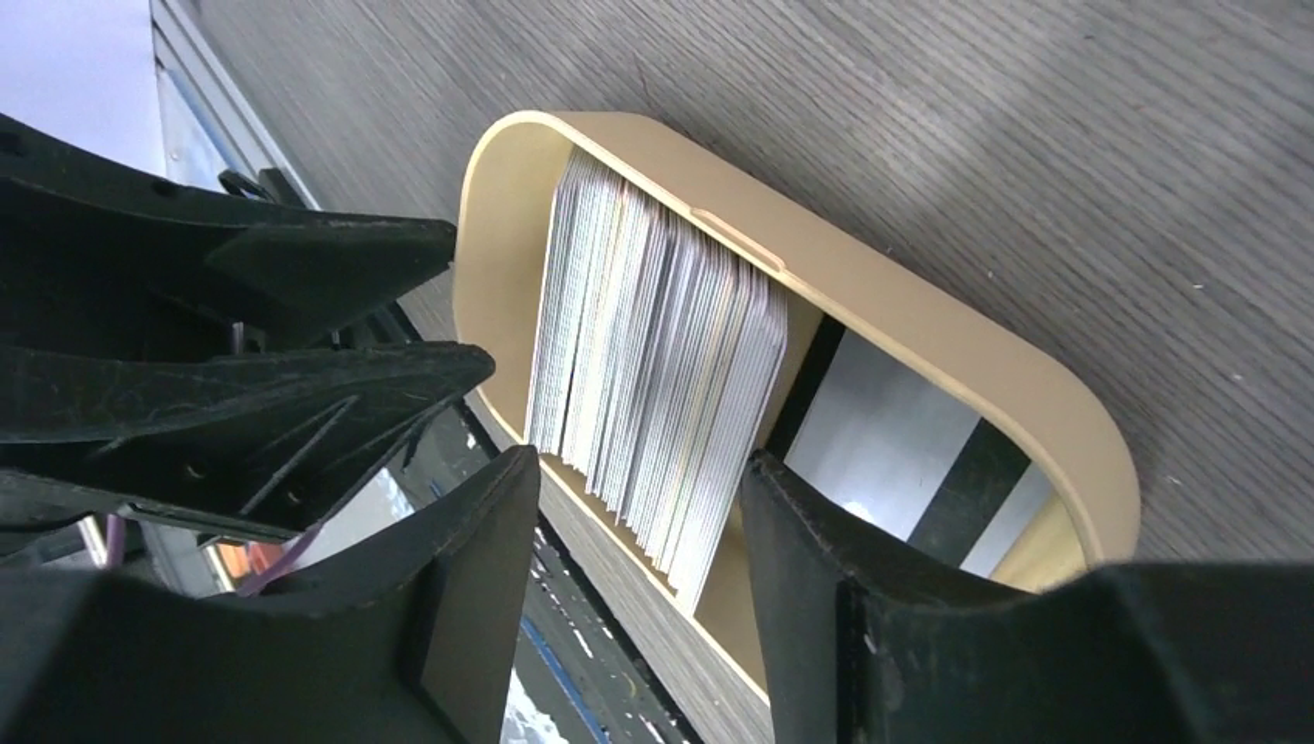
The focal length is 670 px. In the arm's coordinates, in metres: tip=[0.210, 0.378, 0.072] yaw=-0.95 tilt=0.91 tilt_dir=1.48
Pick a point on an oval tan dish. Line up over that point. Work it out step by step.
Oval tan dish: at (846, 282)
Where the gripper would land: (690, 437)
Gap right in the picture ≈ 0.033 m
Gap up in the picture ≈ 0.041 m
Picture right, in the arm's axes = (cos(yaw), sin(yaw)) = (cos(-0.95), sin(-0.95)) = (0.582, -0.813)
Picture up, in the arm's axes = (-sin(yaw), cos(yaw)) = (0.813, 0.582)
Move = gap right * picture right + gap up * picture up = 0.033 * (0.582, -0.813) + 0.041 * (0.813, 0.582) = (0.053, -0.003) m
Target = tip + move = (0.210, 0.378) + (0.053, -0.003) = (0.263, 0.375) m
Distance to move = sqrt(0.053^2 + (-0.003)^2) = 0.053 m
Lined up to begin with (within 0.02 m)? 0.053 >= 0.02, so no
